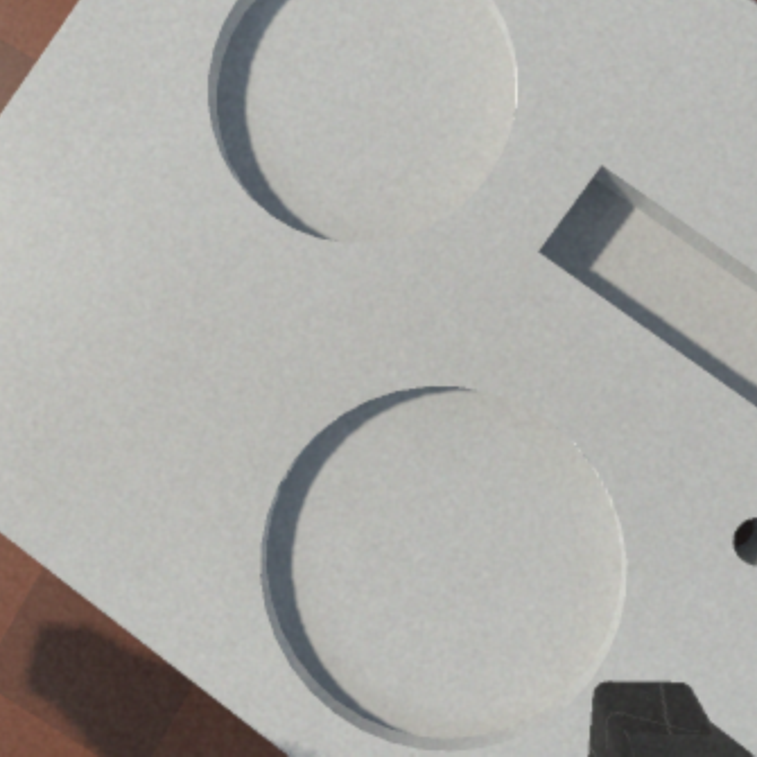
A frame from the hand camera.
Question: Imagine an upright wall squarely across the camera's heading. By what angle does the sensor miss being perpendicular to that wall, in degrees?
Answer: 4 degrees.

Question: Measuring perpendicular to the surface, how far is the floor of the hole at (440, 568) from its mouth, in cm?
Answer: 0.5 cm.

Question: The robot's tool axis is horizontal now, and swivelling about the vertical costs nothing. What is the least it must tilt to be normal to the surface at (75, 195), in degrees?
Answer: 90 degrees.

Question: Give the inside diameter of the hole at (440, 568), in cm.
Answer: 4.6 cm.

